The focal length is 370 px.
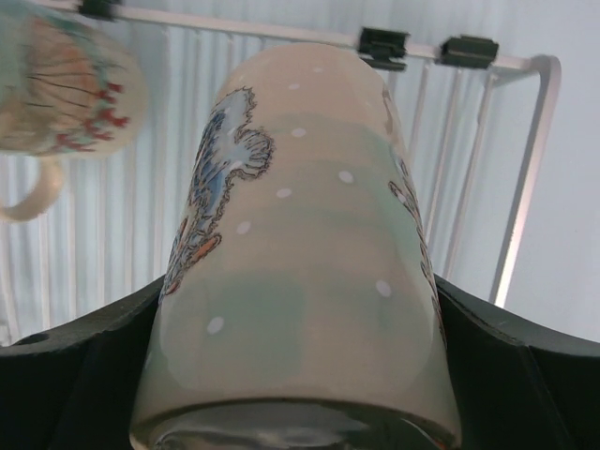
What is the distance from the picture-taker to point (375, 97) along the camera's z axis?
0.12 metres

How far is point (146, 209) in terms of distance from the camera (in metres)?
0.33

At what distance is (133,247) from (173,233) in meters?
0.04

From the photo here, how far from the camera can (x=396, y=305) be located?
0.08m

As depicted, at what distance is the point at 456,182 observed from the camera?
31.3 cm

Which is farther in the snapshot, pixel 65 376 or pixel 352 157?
pixel 352 157

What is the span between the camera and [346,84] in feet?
0.39

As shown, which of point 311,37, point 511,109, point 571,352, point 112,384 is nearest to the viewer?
point 571,352

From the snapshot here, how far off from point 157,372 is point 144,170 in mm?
285

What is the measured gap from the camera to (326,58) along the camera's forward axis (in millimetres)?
128

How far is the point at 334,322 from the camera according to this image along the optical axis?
0.224 ft

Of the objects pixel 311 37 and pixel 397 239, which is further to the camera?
pixel 311 37

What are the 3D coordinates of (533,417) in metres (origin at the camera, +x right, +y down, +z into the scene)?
(0.040, 0.033, 0.063)

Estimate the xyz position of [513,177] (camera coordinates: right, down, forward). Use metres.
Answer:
(0.180, -0.043, 0.313)

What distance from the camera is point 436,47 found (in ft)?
0.77

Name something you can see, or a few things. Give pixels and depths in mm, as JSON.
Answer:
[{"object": "cream cup", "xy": [300, 188], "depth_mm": 87}]

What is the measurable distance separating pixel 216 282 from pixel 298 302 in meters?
0.02

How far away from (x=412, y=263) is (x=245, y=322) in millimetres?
44
